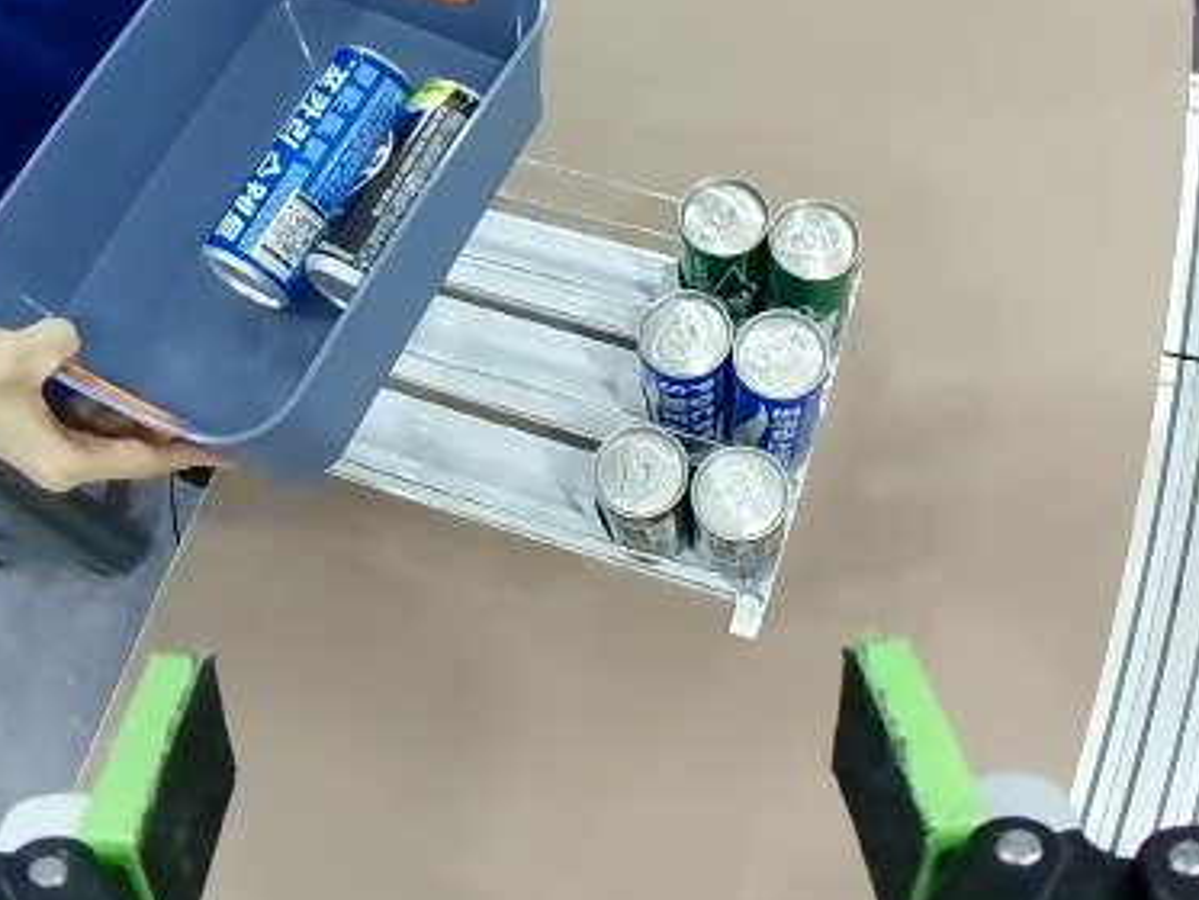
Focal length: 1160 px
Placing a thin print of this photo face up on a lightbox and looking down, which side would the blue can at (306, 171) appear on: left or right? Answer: Left.
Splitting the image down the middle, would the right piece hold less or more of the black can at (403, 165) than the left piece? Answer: Less.
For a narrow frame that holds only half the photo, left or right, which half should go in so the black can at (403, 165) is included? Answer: Left.
